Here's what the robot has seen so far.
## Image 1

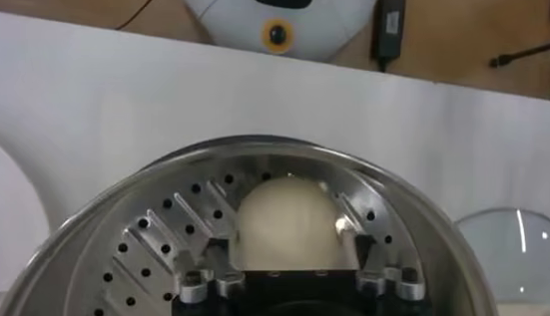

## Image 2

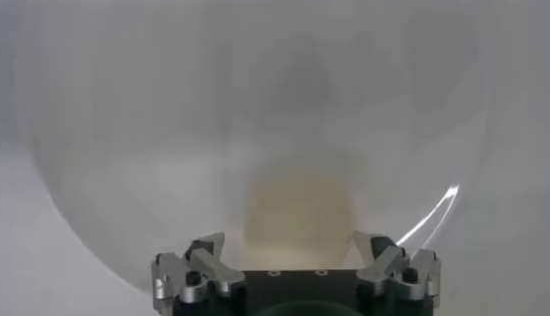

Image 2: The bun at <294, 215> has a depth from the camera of 24cm.
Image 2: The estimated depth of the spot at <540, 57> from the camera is 28cm.
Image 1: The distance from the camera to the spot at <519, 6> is 122cm.
